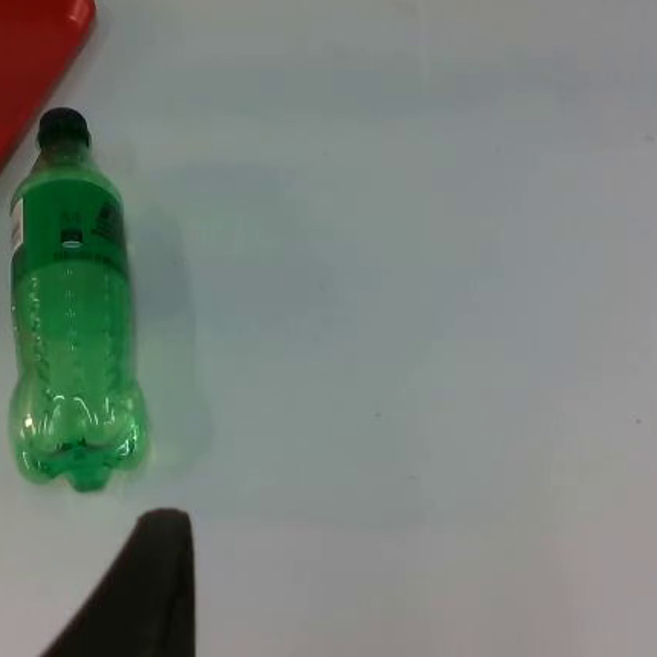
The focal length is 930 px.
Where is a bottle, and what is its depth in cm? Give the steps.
Pixel: (77, 419)
Opposite edges: (12, 299), (130, 299)
Size in pixels = 130 − 12 = 118 px
True size ≈ 5.7 cm
Distance = focal length × true size / size in pixels = 930 × 5.7 / 118 = 44.9 cm
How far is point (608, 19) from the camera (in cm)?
67.2
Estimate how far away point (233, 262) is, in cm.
52.8
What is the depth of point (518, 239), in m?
0.534
